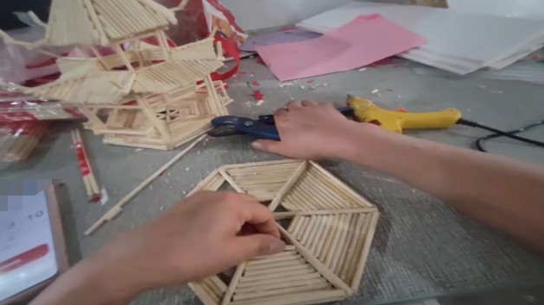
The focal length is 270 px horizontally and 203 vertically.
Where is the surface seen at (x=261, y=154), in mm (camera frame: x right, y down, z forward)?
(-12, 3, 328)

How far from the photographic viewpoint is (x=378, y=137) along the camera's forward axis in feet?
0.766

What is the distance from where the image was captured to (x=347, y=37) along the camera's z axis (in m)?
0.593

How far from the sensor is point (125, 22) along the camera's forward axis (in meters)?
0.264

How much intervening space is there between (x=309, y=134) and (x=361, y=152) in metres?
0.057

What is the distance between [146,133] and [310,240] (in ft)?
0.797

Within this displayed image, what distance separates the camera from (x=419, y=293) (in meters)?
0.186

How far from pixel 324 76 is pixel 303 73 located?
0.041 m

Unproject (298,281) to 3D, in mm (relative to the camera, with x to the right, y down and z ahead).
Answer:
(19, 124, 195)

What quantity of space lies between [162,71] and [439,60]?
1.460ft

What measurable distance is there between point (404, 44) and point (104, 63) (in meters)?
0.514

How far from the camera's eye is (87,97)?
292 millimetres

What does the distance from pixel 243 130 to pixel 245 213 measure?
0.186m

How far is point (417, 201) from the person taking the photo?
0.248 metres

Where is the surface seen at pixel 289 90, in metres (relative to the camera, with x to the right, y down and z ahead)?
(0.031, -0.140, 0.461)

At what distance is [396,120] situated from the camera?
32.2 cm

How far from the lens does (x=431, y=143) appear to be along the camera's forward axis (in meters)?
0.215

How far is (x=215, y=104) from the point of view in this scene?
0.371 m
